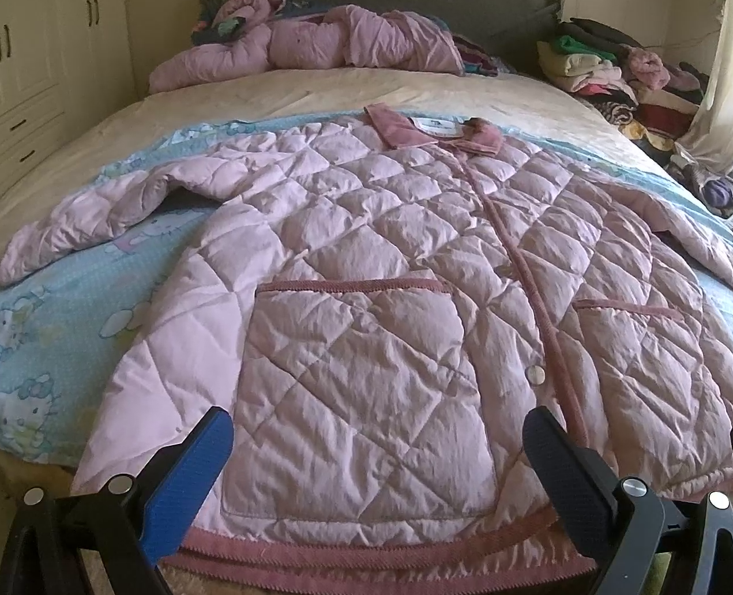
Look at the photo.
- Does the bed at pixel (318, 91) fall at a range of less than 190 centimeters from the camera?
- Yes.
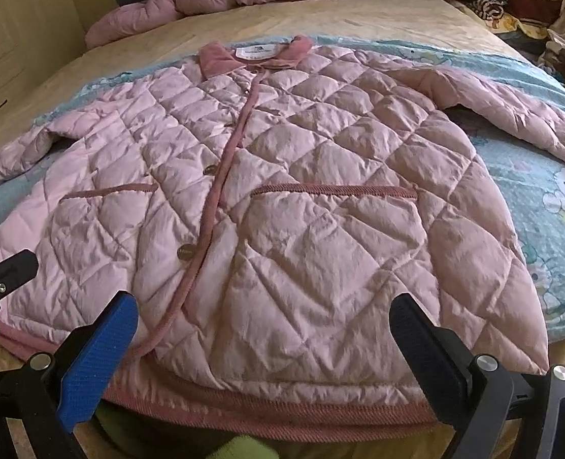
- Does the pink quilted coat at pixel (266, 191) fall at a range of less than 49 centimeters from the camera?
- Yes.
